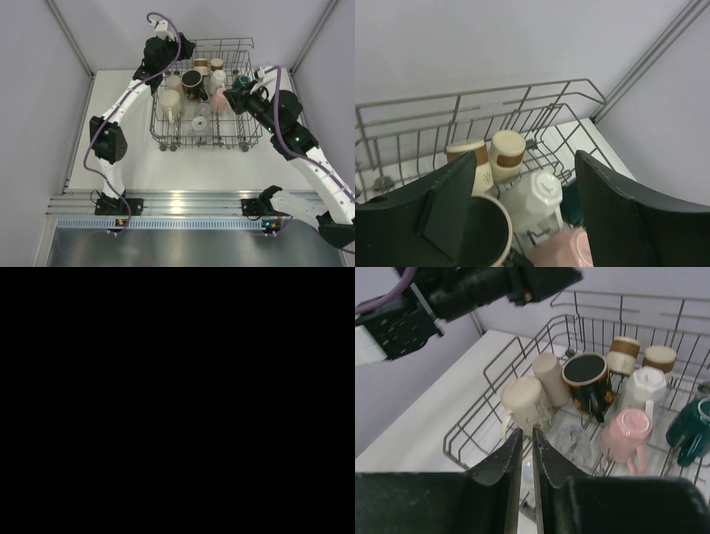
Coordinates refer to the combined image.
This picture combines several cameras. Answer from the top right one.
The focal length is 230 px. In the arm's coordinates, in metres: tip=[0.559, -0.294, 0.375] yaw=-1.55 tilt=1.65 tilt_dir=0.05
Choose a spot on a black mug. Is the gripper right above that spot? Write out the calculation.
Black mug: pixel (478, 234)
Where the gripper would land: (467, 250)
Gap right in the picture ≈ 0.010 m
Gap up in the picture ≈ 0.020 m
Picture right, in the arm's axes = (cos(yaw), sin(yaw)) = (cos(-1.55), sin(-1.55)) = (0.021, -1.000)
Picture up, in the arm's axes = (-sin(yaw), cos(yaw)) = (1.000, 0.021)
Move = gap right × picture right + gap up × picture up = 0.010 × (0.021, -1.000) + 0.020 × (1.000, 0.021) = (0.020, -0.010) m
New position = tip + move = (0.559, -0.294) + (0.020, -0.010) = (0.579, -0.304) m
Distance to move = √(0.020² + (-0.010)²) = 0.022 m
Lined up (within 0.02 m)? 0.022 ≥ 0.02, so no
